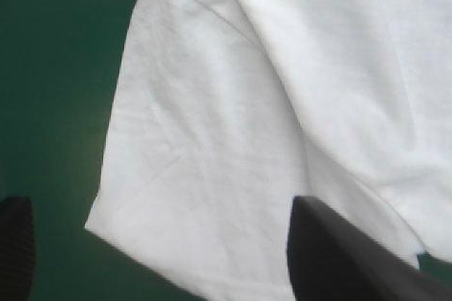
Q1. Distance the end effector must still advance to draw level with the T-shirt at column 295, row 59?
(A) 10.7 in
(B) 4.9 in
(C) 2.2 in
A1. (B) 4.9 in

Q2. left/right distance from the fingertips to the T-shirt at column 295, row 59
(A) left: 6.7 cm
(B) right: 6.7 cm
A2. (B) right: 6.7 cm

